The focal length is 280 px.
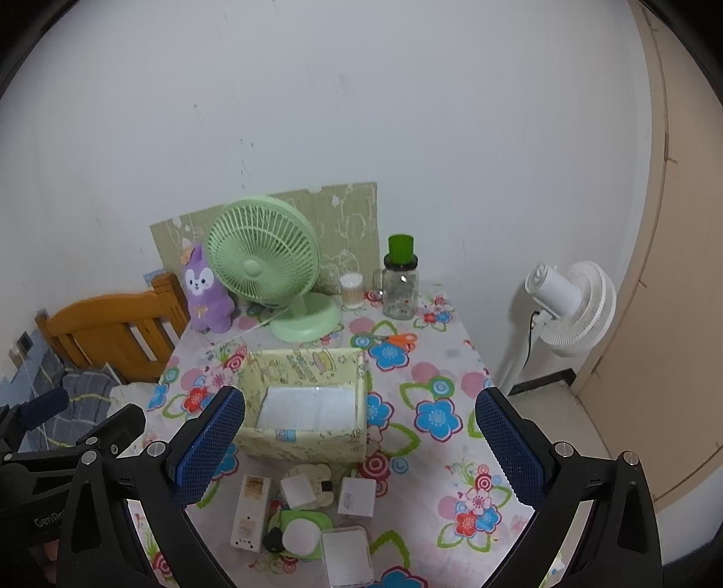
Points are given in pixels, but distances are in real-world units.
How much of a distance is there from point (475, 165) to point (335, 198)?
1.160 feet

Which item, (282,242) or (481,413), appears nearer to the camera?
(481,413)

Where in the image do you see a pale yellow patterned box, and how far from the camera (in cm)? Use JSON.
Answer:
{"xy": [302, 441], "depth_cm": 32.4}

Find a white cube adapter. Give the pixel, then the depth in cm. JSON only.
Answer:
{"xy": [356, 497], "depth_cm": 30.8}

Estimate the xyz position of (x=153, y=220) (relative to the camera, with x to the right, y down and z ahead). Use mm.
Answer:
(-538, -235, 554)

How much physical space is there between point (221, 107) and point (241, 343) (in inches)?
21.65

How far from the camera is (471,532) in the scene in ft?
0.864

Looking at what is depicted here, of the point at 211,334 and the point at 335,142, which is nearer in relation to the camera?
the point at 335,142

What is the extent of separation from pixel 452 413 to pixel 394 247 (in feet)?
1.087

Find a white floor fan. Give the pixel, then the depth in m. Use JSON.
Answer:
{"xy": [571, 308], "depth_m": 0.601}

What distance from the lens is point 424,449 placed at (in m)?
0.383

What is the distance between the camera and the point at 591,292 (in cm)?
55.7

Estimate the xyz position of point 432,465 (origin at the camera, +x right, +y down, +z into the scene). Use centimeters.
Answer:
(10.9, 23.1, 35.9)

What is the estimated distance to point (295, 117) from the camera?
18.82 inches

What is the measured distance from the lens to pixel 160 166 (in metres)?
0.478

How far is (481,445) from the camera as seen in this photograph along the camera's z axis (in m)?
0.373

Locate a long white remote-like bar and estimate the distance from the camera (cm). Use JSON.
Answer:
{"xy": [250, 514], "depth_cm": 28.9}

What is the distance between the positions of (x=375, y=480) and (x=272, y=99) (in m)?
0.717

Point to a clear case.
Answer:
[348, 559]

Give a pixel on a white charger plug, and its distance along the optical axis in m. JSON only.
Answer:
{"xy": [300, 490], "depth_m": 0.312}

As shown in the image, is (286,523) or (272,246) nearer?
(286,523)

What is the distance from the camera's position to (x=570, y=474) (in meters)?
0.050

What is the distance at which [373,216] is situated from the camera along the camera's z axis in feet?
2.091
